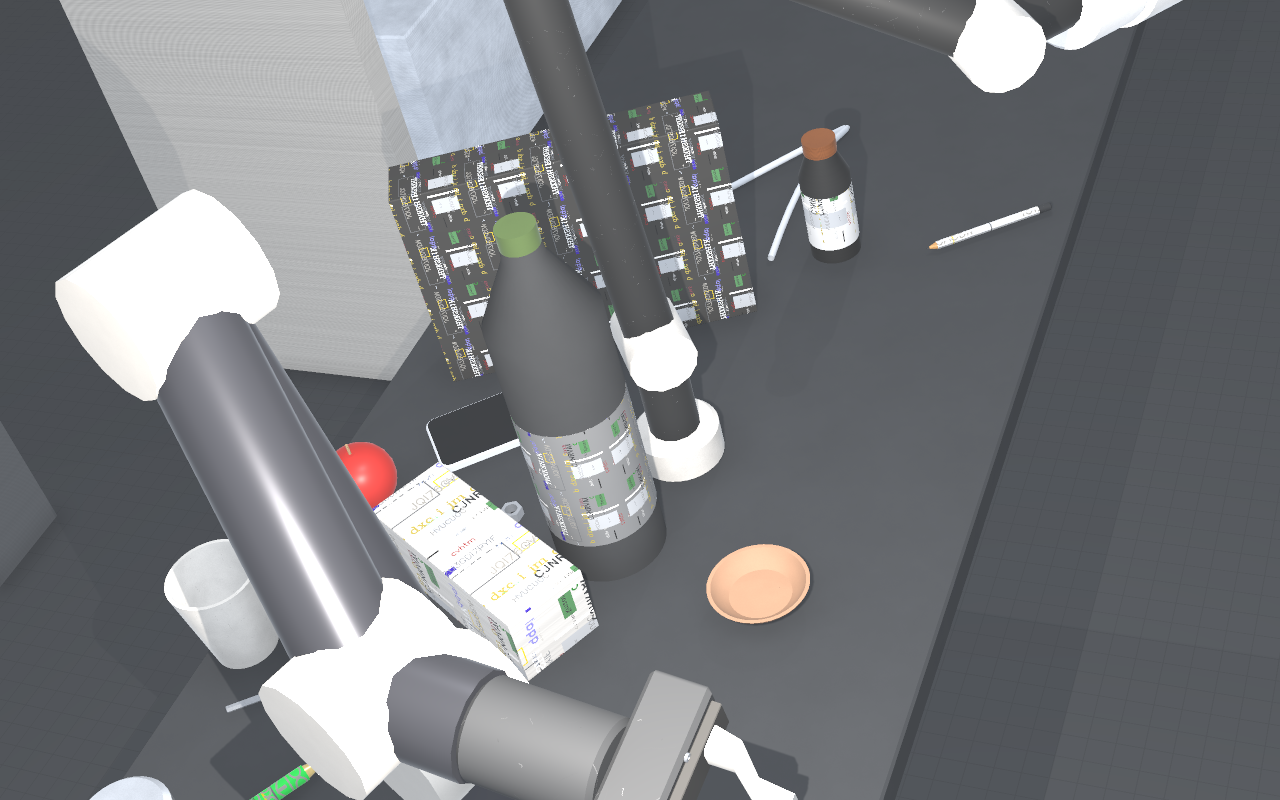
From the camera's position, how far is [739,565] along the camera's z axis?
4.381 feet

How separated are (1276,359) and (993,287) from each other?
107.4cm

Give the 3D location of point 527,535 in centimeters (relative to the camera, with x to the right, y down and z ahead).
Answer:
(-8.4, 10.2, 132.7)

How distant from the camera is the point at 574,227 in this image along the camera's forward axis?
1490 mm

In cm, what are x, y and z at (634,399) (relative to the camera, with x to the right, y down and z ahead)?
(-0.5, 0.0, 151.5)

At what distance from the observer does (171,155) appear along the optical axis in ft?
8.59

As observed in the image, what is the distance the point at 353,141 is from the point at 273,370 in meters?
1.51

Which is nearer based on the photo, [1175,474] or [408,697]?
[408,697]

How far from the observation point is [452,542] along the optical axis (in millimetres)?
1338

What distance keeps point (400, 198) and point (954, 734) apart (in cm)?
101.7

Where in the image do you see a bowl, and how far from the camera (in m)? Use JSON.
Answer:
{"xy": [758, 584], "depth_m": 1.324}

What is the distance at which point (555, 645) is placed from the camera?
1.31 meters

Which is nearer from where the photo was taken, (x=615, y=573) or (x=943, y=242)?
(x=615, y=573)

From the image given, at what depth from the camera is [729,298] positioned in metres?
1.56

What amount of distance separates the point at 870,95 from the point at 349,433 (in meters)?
1.21

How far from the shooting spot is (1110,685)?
2.09m

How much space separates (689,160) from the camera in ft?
4.79

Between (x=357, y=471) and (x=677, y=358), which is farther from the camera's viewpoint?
(x=357, y=471)
